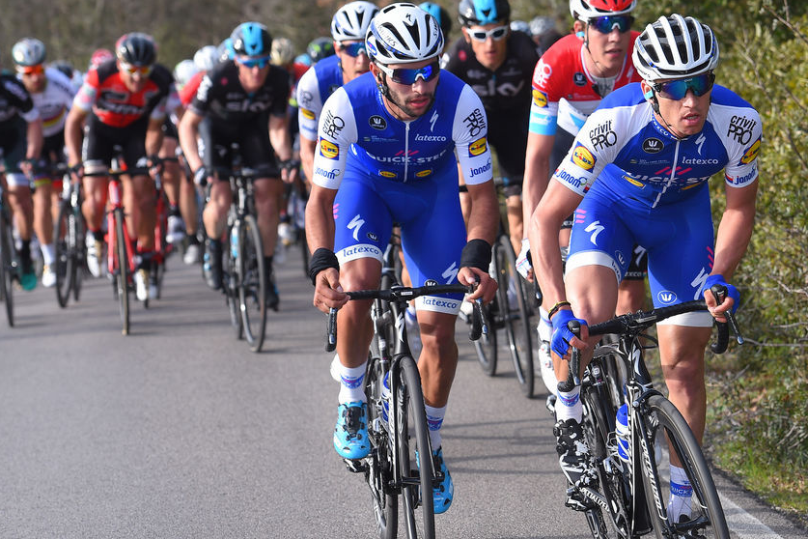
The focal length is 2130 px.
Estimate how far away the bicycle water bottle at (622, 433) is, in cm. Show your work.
Edge pixels: (621, 405), (625, 462)
Actual span: about 21.1 cm
Span in the image = sqrt((625 - 621)^2 + (462 - 405)^2) = 57 px
Depth = focal length * actual span / span in the image = 2130 * 21.1 / 57 = 788.5 cm
